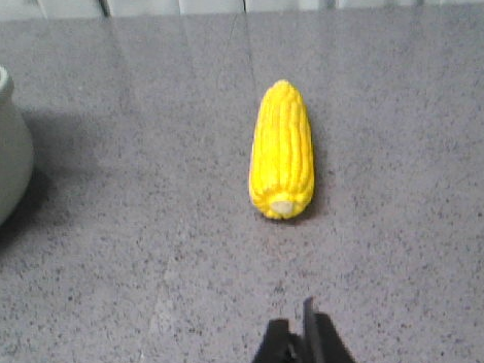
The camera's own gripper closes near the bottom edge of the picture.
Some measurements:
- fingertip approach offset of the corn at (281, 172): 11 in
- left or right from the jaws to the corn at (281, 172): left
